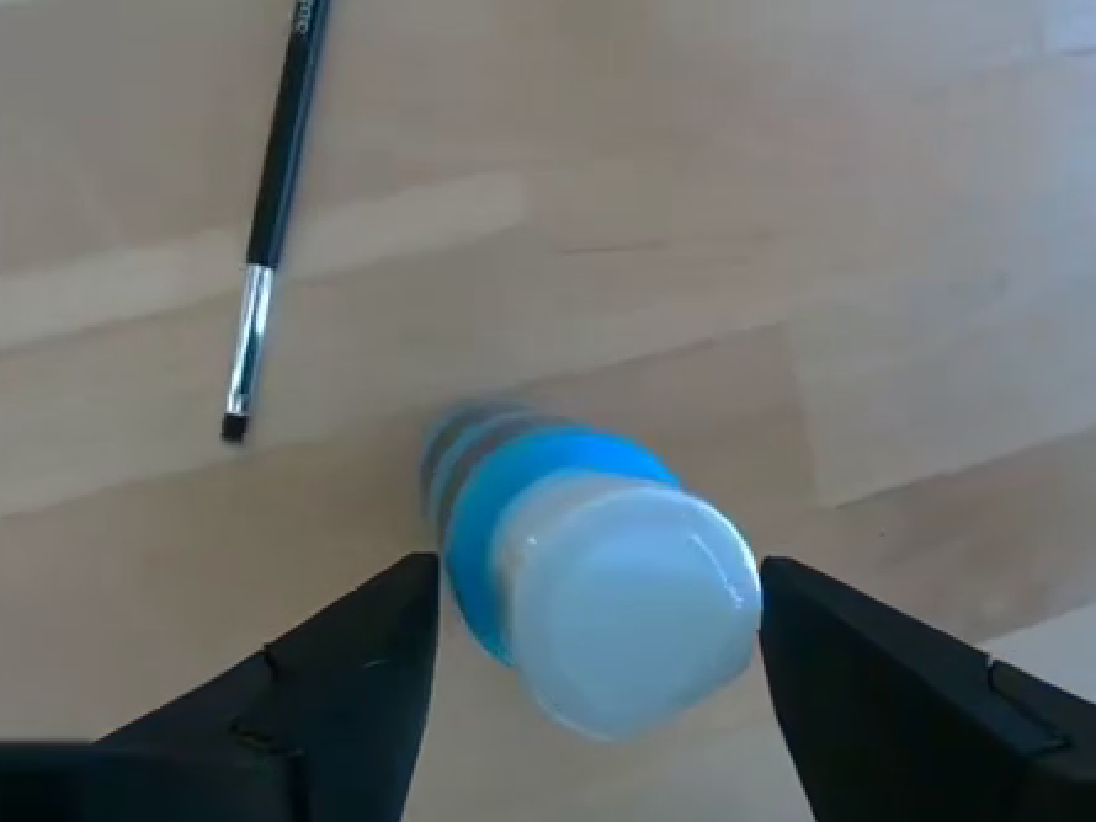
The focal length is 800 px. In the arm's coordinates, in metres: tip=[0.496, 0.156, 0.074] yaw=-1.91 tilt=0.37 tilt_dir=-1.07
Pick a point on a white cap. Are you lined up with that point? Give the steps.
White cap: pixel (639, 604)
Spot straight below the gripper: (595, 589)
Error right in the image ≈ -0.005 m (measured in the arm's xy plane; from this camera angle, the point appears right of the landing spot)
Error up in the image ≈ 0.006 m
Image right, in the arm's axes = (cos(yaw), sin(yaw)) = (cos(-1.91), sin(-1.91)) = (-0.333, -0.943)
Image up, in the arm's axes = (-sin(yaw), cos(yaw)) = (0.943, -0.333)
Move = error right × image right + error up × image up = -0.005 × (-0.333, -0.943) + 0.006 × (0.943, -0.333) = (0.007, 0.003) m
New position = tip + move = (0.496, 0.156) + (0.007, 0.003) = (0.503, 0.159) m
Length of the move = √(0.007² + 0.003²) = 0.008 m
Lined up (within 0.02 m)? 0.008 < 0.02, so yes
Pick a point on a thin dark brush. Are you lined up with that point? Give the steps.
Thin dark brush: pixel (274, 222)
Spot straight below the gripper: (595, 589)
Error right in the image ≈ -0.044 m
Error up in the image ≈ 0.061 m
Image right, in the arm's axes = (cos(yaw), sin(yaw)) = (cos(-1.91), sin(-1.91)) = (-0.333, -0.943)
Image up, in the arm's axes = (-sin(yaw), cos(yaw)) = (0.943, -0.333)
Move = error right × image right + error up × image up = -0.044 × (-0.333, -0.943) + 0.061 × (0.943, -0.333) = (0.072, 0.021) m
New position = tip + move = (0.496, 0.156) + (0.072, 0.021) = (0.568, 0.177) m
Length of the move = √(0.072² + 0.021²) = 0.075 m
Lined up (within 0.02 m)? 0.075 ≥ 0.02, so no
